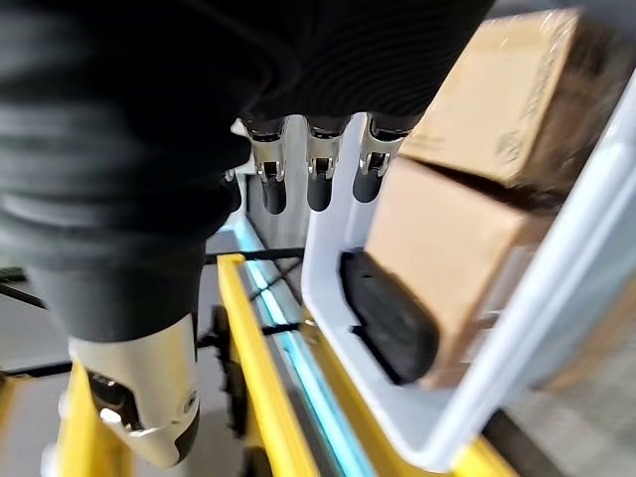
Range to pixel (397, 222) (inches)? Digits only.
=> 19.2
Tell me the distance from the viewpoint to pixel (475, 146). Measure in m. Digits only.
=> 0.324
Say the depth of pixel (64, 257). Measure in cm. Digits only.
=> 5.0
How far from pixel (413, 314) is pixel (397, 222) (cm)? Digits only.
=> 14.4
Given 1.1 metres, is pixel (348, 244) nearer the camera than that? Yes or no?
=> yes
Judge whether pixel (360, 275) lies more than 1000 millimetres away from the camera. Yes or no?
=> no
